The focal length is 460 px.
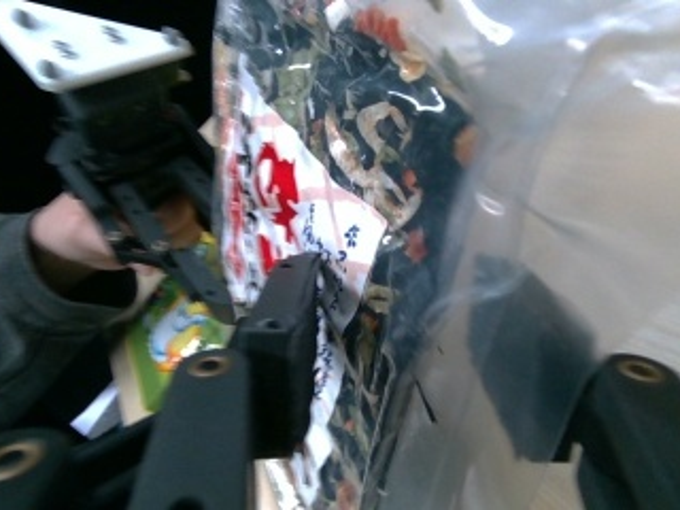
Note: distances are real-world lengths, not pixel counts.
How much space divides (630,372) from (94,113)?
22.1 centimetres

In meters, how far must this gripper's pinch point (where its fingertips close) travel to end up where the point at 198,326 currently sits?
0.234

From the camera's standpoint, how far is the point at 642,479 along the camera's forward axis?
5.0 cm

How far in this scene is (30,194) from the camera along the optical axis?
1.054 metres

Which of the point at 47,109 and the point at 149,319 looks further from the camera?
the point at 47,109

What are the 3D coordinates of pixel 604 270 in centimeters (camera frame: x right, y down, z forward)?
(11.0, 0.7, 18.9)

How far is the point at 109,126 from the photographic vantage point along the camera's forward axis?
21.8cm

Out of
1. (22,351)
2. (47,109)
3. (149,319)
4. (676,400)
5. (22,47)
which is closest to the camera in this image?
(676,400)

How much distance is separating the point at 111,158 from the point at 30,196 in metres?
1.017

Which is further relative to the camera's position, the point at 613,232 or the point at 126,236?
the point at 126,236

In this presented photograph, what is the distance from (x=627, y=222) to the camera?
0.195m

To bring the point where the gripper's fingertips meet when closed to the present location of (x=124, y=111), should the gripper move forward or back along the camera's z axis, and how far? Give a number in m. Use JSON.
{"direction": "forward", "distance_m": 0.103}

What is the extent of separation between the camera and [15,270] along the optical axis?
304mm

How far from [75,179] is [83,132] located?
25mm

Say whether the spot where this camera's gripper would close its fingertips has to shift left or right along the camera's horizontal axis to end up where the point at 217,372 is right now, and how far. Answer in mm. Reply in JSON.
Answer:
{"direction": "left", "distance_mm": 29}

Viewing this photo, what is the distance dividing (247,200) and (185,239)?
0.101 meters

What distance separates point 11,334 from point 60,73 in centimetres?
21.2

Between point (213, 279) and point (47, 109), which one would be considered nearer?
point (213, 279)

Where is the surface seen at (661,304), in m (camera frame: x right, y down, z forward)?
(0.119, 0.018, 0.167)

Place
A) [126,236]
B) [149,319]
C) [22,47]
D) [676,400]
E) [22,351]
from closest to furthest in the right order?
[676,400]
[22,47]
[126,236]
[22,351]
[149,319]

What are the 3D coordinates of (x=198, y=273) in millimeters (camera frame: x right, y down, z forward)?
(-65, 8, 213)

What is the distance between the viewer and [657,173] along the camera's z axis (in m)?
0.197

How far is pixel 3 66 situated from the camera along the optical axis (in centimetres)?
94.7

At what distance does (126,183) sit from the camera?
23.0 centimetres

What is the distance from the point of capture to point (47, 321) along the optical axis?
31.9 centimetres

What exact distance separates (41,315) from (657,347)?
0.351 meters

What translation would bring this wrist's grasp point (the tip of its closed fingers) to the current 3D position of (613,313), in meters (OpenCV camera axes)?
(0.095, 0.016, 0.065)
